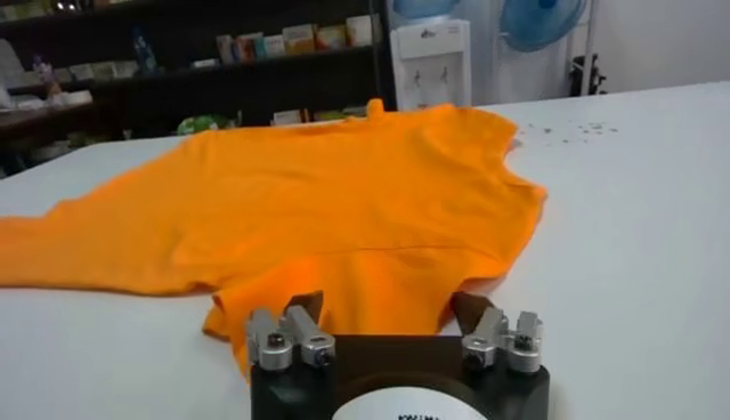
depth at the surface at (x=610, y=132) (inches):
16
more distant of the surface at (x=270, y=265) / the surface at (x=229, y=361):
surface at (x=270, y=265)
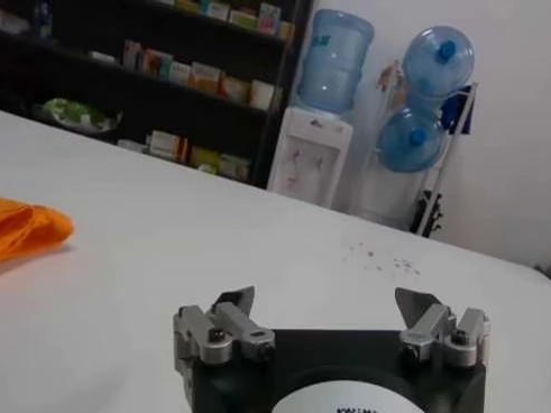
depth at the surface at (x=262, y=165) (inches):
77
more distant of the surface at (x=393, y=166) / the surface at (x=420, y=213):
surface at (x=420, y=213)
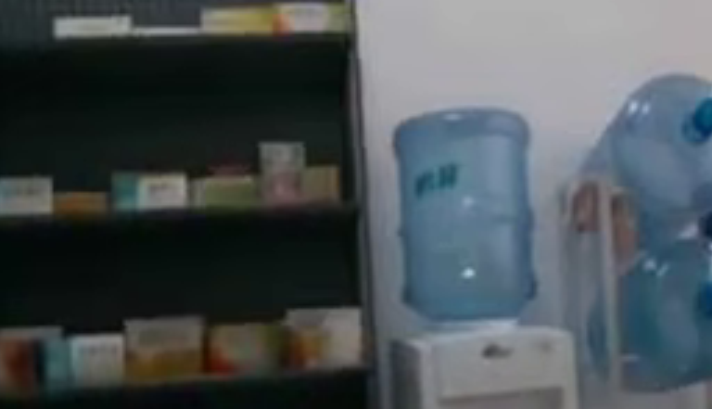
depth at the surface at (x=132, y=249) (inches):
76
